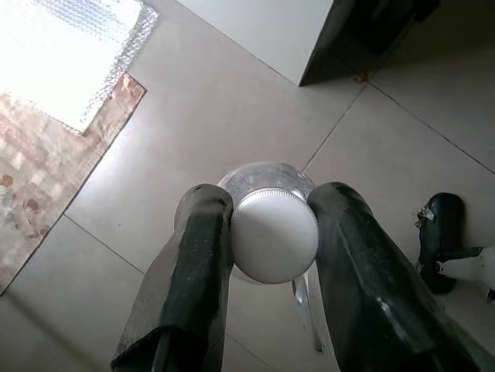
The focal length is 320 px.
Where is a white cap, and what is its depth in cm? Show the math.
Pixel: (274, 229)
Endpoints: (274, 188), (274, 283)
Size in the image = 283 - 188 = 95 px
Physical size ~ 2.7 cm
Depth = focal length * physical size / size in the image = 320 * 2.7 / 95 = 9.1 cm
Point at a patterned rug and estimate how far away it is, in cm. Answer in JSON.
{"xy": [47, 162], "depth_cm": 66.0}
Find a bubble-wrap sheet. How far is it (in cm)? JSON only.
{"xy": [67, 49], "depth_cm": 62.9}
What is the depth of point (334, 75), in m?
0.62
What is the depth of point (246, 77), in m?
0.63
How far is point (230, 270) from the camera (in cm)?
8.7
